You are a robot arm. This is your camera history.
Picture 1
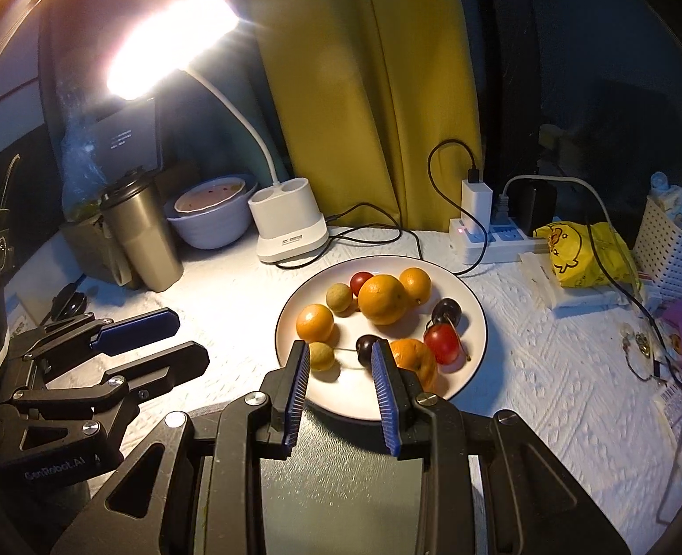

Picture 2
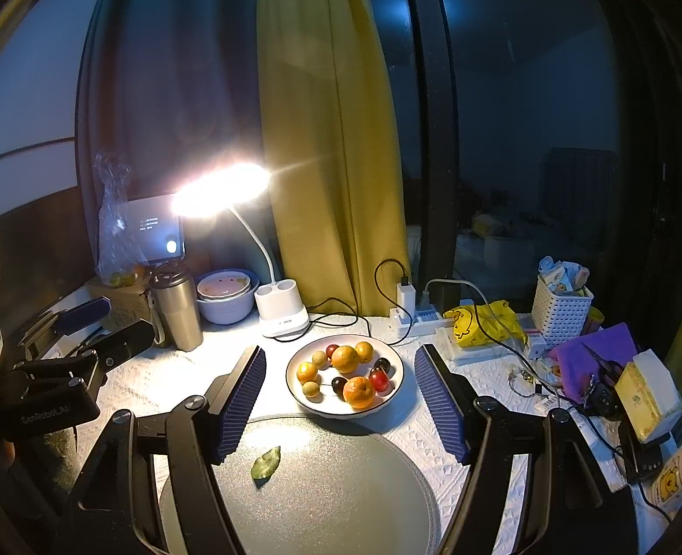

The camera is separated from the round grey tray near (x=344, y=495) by 0.229 m.
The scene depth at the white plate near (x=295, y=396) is 0.342 m.
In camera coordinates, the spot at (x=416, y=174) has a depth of 0.528 m.
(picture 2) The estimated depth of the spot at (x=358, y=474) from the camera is 0.253 m.
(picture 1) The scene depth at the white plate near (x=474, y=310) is 0.214 m.
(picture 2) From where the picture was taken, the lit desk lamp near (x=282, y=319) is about 0.553 m away.
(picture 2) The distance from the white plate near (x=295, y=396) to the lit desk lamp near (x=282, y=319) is 0.232 m.
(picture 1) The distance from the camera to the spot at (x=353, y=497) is 0.133 m.
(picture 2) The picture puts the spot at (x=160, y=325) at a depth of 0.436 m.
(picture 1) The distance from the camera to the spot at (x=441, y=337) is 0.193 m.
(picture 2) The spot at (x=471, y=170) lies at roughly 0.479 m from the camera.
